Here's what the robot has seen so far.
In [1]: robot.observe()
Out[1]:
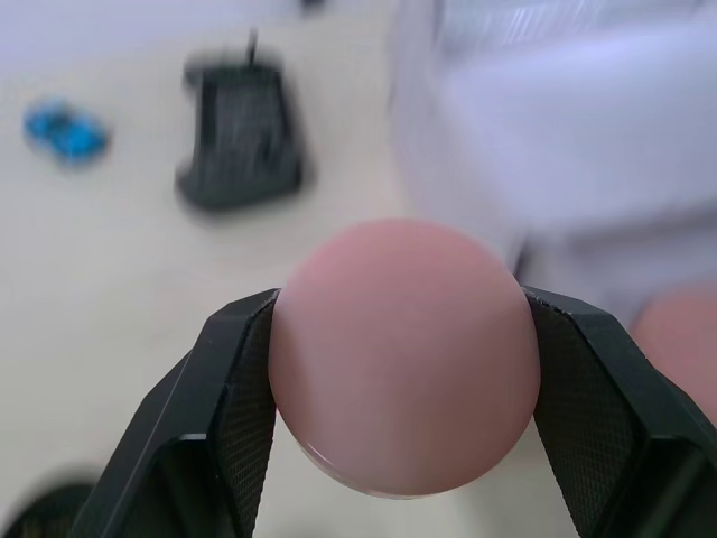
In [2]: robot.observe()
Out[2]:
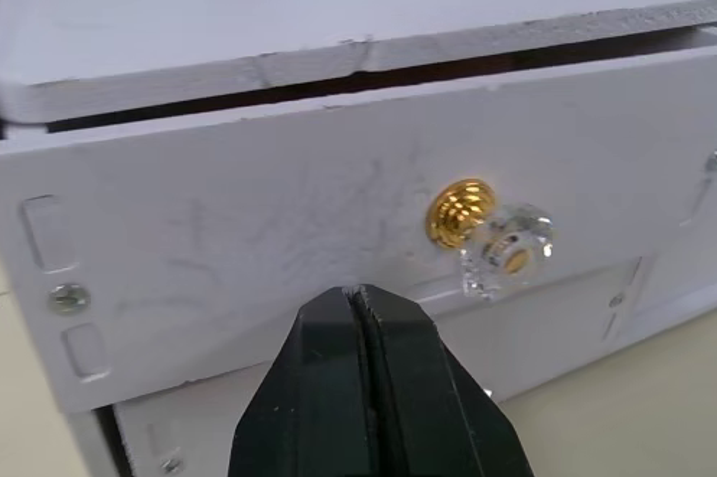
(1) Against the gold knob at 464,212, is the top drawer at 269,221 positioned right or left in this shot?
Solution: left
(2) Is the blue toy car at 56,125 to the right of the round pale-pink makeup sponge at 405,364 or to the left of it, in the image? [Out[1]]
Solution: left
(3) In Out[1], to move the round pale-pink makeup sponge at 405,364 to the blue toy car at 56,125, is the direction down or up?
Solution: up
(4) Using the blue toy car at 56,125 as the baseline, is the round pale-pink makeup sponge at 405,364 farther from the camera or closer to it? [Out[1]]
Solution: closer
